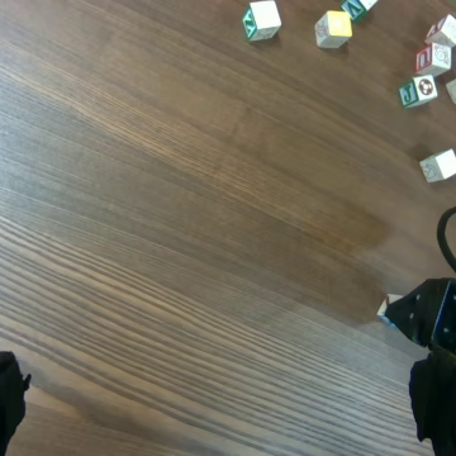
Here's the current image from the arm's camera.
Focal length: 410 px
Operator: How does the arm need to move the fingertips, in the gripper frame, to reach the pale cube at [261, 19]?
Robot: You'd move 42 mm right, 81 mm up and 438 mm forward.
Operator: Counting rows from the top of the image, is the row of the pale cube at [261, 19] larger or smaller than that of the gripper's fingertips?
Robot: The row number is smaller for the pale cube at [261, 19].
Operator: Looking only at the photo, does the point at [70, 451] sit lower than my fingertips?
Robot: Yes.
